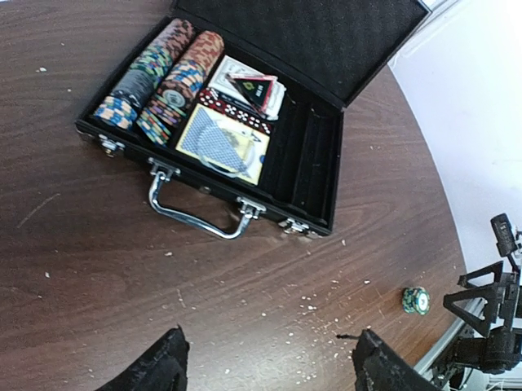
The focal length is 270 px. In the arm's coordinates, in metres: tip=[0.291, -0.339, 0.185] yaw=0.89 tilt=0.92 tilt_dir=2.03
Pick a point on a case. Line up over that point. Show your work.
Case: at (325, 48)
Spot straight below the gripper: (182, 318)
Offset right in the image: about 0.127 m
Offset up in the image: about 0.340 m
Image right, in the arm's axes = (cos(yaw), sin(yaw)) = (cos(0.89), sin(0.89)) = (0.629, 0.777)
Image up, in the arm's axes = (-sin(yaw), cos(yaw)) = (-0.777, 0.629)
Move = offset right * image right + offset up * image up = 0.127 * (0.629, 0.777) + 0.340 * (-0.777, 0.629) = (-0.184, 0.313) m
New position = tip + move = (0.291, -0.339) + (-0.184, 0.313) = (0.107, -0.026) m
Distance to move = sqrt((-0.184)^2 + 0.313^2) = 0.363 m
Lined up to begin with (within 0.02 m)? 0.363 >= 0.02, so no
